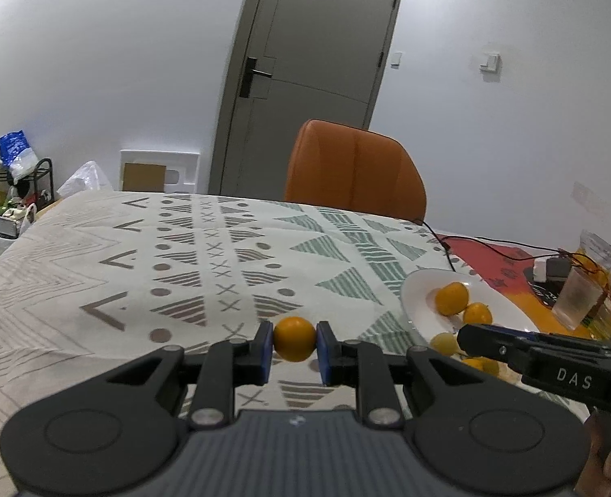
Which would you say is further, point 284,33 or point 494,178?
point 284,33

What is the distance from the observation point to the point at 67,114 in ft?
3.805

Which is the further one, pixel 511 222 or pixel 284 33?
pixel 284 33

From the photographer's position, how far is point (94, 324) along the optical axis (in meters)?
0.197

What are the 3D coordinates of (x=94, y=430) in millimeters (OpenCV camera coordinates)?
(-44, 38, 43)

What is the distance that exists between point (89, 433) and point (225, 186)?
1742 millimetres

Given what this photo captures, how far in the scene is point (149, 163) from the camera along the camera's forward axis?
1436 mm

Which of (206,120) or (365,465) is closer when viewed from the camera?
(365,465)

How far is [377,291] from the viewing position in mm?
356

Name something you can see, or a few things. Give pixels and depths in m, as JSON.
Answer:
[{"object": "small orange fruit", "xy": [294, 339], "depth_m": 0.130}, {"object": "worktop", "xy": [97, 250], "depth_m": 0.287}, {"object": "orange chair", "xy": [354, 168], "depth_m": 0.859}, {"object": "plate", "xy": [417, 286], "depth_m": 0.325}]

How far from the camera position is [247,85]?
144.1 centimetres

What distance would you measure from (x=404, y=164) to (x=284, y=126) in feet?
3.119

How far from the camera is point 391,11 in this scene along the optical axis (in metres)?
1.394

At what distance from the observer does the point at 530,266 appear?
63.6 centimetres

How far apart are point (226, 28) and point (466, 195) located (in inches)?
56.26

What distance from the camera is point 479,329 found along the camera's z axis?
6.59 inches

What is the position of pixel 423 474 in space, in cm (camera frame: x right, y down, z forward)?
(2.1, 4.0, 4.0)

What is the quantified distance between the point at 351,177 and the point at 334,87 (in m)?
1.026
